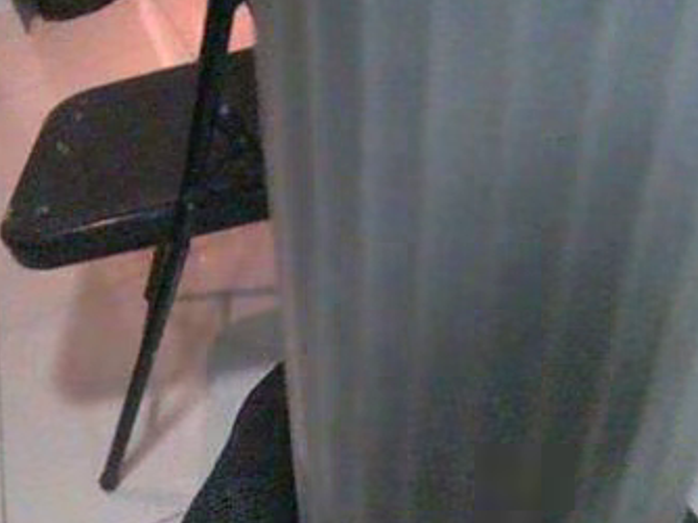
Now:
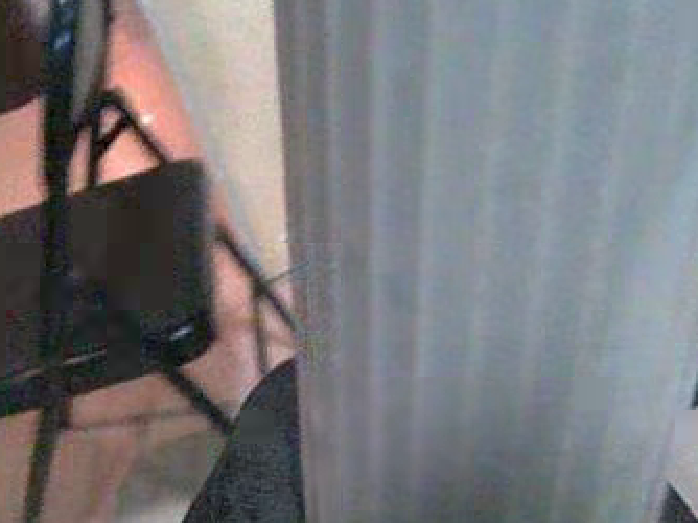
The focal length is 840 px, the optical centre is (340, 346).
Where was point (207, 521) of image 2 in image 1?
on the gripper
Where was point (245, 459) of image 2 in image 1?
on the gripper
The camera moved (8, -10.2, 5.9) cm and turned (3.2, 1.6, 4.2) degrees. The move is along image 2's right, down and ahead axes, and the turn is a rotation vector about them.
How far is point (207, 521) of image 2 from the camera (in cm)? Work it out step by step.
Same point in image 1: it moves with the camera, so can't triangulate
Depth by eye ≈ 6.5 cm
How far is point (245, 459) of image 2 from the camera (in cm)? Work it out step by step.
Same point in image 1: it moves with the camera, so can't triangulate
Depth by eye ≈ 6.8 cm
